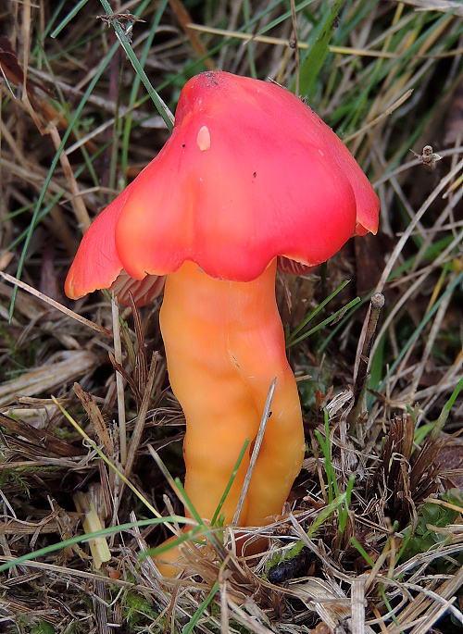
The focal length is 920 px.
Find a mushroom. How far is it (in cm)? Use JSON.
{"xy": [228, 268], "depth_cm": 14.6}
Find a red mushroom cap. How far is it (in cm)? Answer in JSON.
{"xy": [231, 192], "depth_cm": 14.7}
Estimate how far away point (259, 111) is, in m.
0.156
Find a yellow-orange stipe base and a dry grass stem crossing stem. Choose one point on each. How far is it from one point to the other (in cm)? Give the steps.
Yellow-orange stipe base: pixel (232, 391), depth: about 16.7 cm
Dry grass stem crossing stem: pixel (255, 453), depth: about 16.4 cm
Gap in the image plane: about 1.2 cm
Depth gap = 16.7 - 16.4 = 0.3 cm
Total distance = sqrt(gap in the image plane^2 + depth gap^2) = sqrt(1.2^2 + 0.3^2) = 1.2 cm
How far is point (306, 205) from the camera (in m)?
0.149
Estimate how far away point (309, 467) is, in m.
0.181
